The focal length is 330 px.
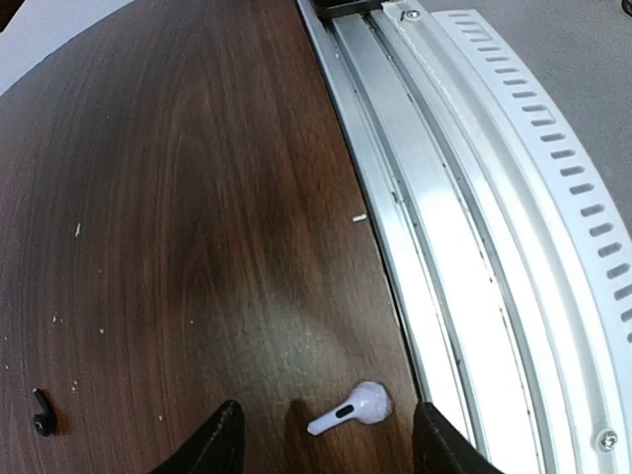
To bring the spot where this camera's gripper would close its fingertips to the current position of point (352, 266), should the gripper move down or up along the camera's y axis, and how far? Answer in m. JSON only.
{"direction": "up", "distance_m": 0.045}

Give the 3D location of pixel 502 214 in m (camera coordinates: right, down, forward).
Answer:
(0.082, -0.015, 0.138)

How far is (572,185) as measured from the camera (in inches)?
5.34

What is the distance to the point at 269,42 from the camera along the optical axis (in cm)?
21.1

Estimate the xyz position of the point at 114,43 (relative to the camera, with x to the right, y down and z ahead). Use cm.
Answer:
(-23.4, -22.6, 27.2)

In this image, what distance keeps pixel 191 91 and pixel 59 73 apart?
0.887 ft

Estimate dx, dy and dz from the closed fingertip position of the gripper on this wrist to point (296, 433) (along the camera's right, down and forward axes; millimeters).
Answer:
(-13, 24, 30)

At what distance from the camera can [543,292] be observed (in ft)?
0.403

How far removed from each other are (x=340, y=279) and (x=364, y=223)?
0.028 meters

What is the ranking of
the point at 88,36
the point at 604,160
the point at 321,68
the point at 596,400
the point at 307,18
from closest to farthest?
the point at 596,400 → the point at 604,160 → the point at 321,68 → the point at 307,18 → the point at 88,36

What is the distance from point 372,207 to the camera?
5.99 inches

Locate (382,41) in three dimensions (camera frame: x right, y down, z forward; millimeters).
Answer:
(39, -137, 192)

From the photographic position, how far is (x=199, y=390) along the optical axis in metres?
0.135

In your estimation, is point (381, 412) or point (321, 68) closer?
point (381, 412)

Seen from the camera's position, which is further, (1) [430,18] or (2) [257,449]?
(1) [430,18]

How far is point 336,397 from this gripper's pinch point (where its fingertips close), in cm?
3.4

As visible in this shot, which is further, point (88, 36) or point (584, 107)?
point (88, 36)

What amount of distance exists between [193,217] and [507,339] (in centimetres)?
16.2

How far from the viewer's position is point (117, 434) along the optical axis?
13.3 cm

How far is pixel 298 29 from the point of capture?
212mm

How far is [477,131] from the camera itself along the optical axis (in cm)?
15.3

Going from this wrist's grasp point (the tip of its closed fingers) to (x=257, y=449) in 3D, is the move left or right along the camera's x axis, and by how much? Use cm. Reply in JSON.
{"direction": "left", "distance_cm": 3.0}

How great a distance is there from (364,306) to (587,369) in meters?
0.106

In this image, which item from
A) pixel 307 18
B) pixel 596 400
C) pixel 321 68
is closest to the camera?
pixel 596 400

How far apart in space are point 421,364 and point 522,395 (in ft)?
0.154

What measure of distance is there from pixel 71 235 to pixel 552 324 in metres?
0.281

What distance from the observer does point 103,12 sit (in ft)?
1.064
